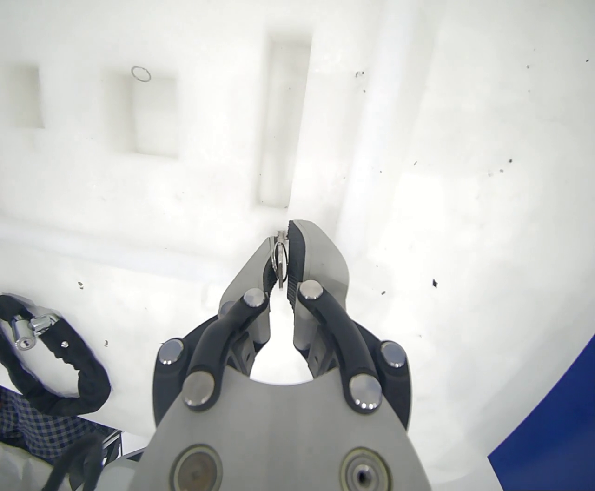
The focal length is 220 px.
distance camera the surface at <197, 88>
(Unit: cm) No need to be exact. 12 cm
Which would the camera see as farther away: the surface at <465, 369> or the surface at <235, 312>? The surface at <465, 369>
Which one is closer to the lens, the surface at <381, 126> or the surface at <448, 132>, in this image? The surface at <381, 126>
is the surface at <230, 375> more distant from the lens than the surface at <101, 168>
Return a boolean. False
